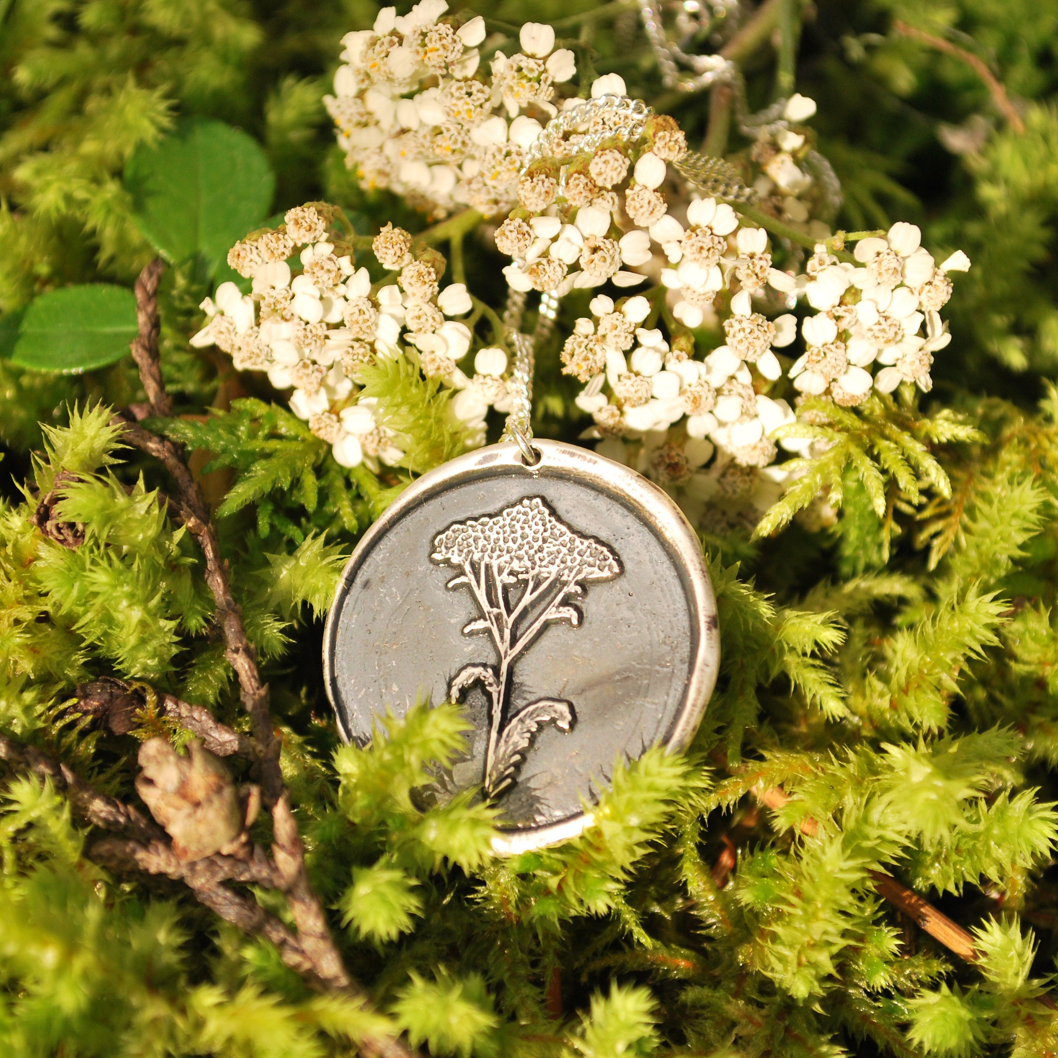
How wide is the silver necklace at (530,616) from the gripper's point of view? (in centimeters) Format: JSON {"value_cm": 2.8}
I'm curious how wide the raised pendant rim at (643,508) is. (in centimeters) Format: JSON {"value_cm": 2.9}
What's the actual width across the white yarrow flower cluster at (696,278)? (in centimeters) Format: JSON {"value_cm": 3.5}
